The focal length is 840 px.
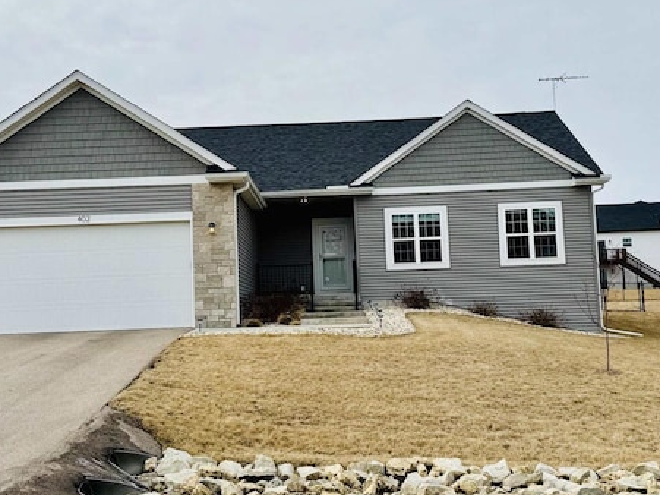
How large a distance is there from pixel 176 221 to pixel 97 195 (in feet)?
6.03

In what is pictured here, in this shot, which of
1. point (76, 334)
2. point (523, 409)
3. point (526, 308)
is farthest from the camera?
point (526, 308)

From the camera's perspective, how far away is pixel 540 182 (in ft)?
70.7

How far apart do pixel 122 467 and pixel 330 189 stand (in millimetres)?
13297

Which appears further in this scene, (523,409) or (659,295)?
(659,295)

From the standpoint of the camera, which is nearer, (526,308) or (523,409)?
(523,409)

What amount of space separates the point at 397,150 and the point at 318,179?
231 centimetres

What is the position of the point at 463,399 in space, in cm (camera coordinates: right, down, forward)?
(197, 224, 1263)

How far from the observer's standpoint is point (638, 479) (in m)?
8.88

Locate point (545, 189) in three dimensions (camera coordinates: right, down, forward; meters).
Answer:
(5.43, -1.46, 21.54)

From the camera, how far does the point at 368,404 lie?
12.2 metres

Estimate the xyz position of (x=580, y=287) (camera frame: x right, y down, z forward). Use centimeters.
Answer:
(624, 100, 2135)

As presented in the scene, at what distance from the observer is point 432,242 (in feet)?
70.8

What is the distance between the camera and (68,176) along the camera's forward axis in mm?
18347

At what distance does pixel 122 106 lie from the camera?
18.3 meters

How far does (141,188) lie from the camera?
18320mm

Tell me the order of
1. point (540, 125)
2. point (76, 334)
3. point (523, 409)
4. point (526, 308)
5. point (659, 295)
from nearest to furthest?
point (523, 409) < point (76, 334) < point (526, 308) < point (540, 125) < point (659, 295)

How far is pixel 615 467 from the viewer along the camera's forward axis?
964 centimetres

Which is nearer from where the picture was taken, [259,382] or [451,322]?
[259,382]

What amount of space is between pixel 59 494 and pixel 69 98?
41.6 feet

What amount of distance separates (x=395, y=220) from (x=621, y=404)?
963 cm

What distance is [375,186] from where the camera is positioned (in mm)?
21750

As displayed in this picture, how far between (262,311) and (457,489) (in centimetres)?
1130
